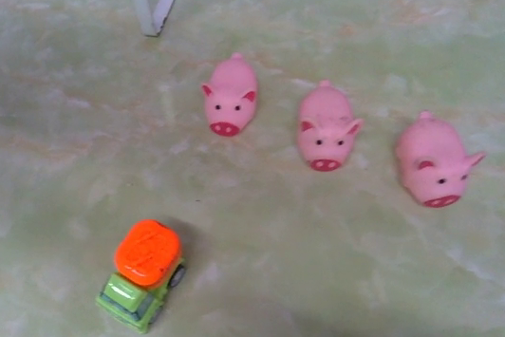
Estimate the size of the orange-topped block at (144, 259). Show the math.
Physical span ≈ 2.9 cm
Edge pixels: (130, 280), (166, 227)
Span in the image = sqrt((166 - 130)^2 + (280 - 227)^2) = 64 px
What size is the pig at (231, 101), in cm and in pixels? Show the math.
Physical span ≈ 4.7 cm
Edge pixels: (225, 60), (236, 134)
Span in the image = sqrt((236 - 225)^2 + (134 - 60)^2) = 75 px
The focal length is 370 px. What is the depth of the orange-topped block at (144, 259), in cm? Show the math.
Distance from the camera = focal length * physical span / span in the image = 370 * 2.9 / 64 = 16.8 cm
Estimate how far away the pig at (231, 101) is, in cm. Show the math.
Distance from the camera = focal length * physical span / span in the image = 370 * 4.7 / 75 = 23.2 cm
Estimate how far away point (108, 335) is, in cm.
18.7
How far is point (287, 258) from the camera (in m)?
0.195
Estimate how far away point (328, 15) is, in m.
0.268
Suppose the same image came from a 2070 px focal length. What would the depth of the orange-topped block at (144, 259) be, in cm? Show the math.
Distance from the camera = focal length * physical span / span in the image = 2070 * 2.9 / 64 = 93.8 cm
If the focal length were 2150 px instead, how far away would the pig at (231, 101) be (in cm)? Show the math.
Distance from the camera = focal length * physical span / span in the image = 2150 * 4.7 / 75 = 134.7 cm
